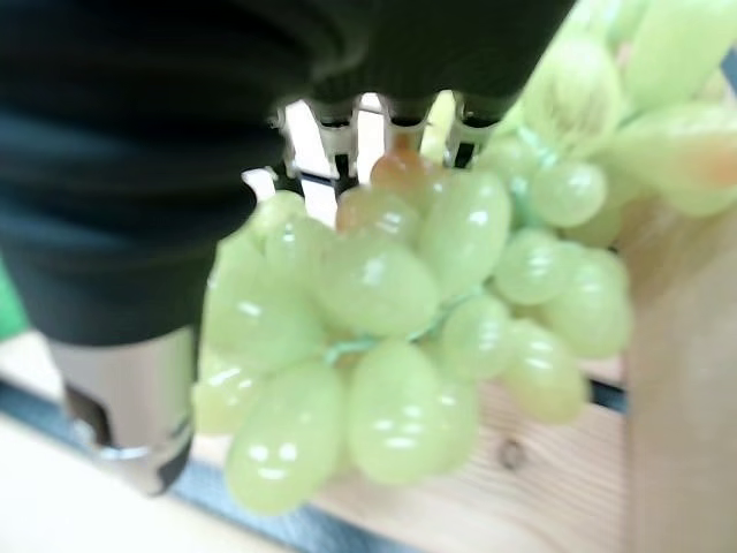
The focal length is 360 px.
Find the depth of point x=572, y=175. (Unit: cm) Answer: about 12.5 cm
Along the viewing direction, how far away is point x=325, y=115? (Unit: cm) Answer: about 10.3 cm
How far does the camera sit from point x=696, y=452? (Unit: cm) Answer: about 12.0 cm
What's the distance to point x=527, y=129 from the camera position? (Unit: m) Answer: about 0.134 m
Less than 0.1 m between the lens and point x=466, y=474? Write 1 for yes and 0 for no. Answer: 0
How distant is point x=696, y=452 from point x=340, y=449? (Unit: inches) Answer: about 4.7 in
